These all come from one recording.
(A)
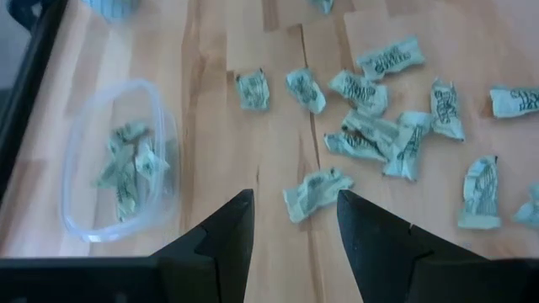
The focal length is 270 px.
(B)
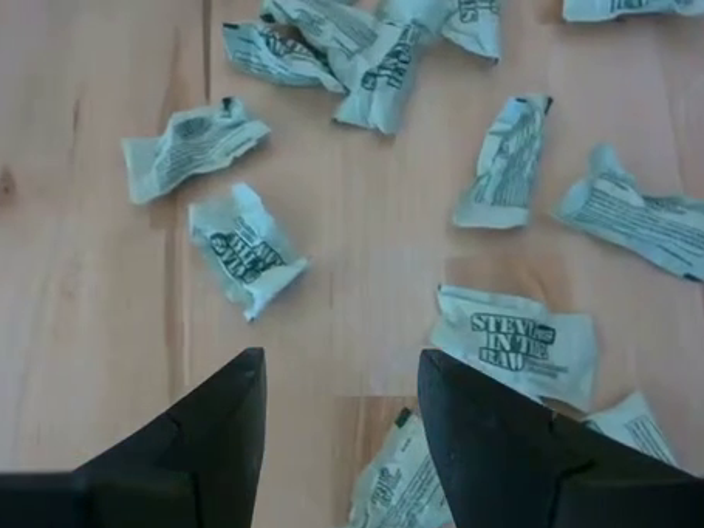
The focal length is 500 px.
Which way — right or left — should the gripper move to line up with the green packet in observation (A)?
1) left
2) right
2
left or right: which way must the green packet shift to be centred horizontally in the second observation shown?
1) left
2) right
2
